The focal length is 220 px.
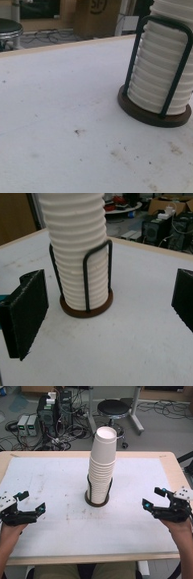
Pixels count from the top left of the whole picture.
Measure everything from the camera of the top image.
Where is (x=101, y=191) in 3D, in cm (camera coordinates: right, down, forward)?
(0.4, 8.6, 20.1)

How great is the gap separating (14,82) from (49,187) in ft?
0.65

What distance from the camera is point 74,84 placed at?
36.7 centimetres

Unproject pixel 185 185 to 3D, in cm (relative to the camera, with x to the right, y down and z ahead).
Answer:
(8.7, 8.8, 22.5)

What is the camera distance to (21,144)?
0.23 m

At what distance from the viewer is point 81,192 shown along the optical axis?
0.20 m

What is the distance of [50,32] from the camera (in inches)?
109.76

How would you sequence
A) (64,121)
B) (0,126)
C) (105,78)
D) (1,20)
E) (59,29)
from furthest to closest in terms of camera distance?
1. (59,29)
2. (1,20)
3. (105,78)
4. (64,121)
5. (0,126)

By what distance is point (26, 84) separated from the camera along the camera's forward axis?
1.121ft

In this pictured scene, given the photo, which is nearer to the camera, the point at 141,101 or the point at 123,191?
the point at 123,191

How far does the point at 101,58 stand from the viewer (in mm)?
490

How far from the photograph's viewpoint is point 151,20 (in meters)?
0.27

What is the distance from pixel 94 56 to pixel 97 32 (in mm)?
2368

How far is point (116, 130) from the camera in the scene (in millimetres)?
281

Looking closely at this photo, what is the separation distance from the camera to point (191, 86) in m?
0.30

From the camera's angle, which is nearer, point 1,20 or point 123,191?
point 123,191

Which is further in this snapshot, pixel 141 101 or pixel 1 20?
pixel 1 20

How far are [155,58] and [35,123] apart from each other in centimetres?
16.7

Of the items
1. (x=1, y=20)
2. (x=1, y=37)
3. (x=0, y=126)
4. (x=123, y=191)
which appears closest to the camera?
(x=123, y=191)

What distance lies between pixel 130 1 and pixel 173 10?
2.51m

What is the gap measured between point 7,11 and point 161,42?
6.653 ft

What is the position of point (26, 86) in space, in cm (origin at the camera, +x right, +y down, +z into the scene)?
(-10.9, -1.5, 33.6)

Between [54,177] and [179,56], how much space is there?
7.54 inches
